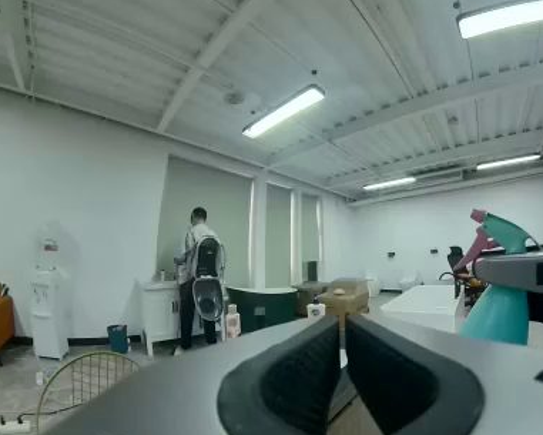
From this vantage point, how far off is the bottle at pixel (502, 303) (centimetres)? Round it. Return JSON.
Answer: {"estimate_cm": 11}
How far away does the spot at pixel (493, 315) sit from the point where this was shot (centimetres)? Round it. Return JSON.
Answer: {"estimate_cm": 12}
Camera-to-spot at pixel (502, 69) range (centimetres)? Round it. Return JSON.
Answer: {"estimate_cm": 100}
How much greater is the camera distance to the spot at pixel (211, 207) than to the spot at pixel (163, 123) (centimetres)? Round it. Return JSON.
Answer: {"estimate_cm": 85}
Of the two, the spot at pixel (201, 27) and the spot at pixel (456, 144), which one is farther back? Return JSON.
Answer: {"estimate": "spot at pixel (456, 144)"}
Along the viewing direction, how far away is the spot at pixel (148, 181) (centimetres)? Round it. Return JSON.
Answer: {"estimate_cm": 281}
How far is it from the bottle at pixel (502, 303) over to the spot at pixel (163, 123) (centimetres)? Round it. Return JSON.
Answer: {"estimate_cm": 316}
